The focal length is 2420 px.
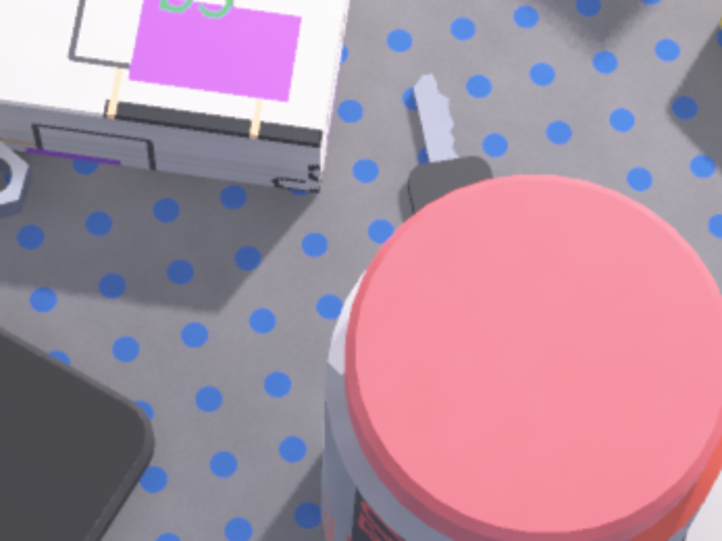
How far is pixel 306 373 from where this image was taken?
1.913 feet

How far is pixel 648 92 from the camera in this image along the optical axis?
613 mm

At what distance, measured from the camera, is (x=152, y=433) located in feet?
1.868

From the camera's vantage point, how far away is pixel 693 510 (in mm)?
480

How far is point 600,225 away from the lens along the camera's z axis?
481 millimetres

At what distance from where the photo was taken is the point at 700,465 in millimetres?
464

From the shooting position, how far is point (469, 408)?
18.33 inches
